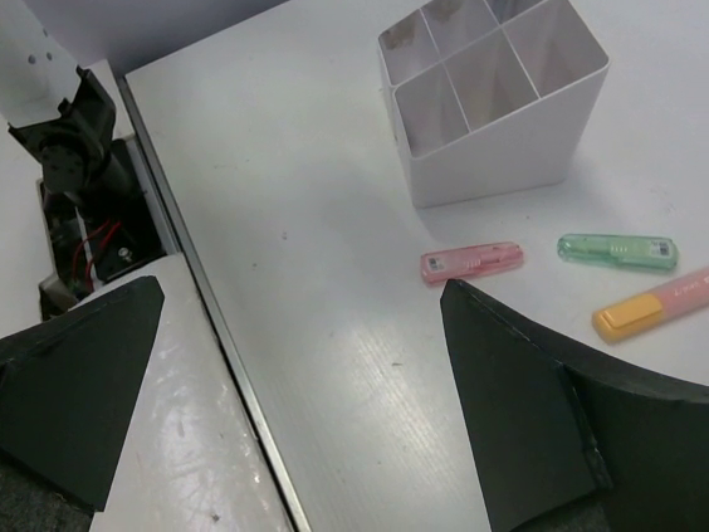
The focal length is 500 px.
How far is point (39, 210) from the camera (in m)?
0.568
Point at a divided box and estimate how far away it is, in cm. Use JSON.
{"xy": [495, 149], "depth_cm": 40.0}
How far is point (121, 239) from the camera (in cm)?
50.1
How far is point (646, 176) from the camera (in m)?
0.439
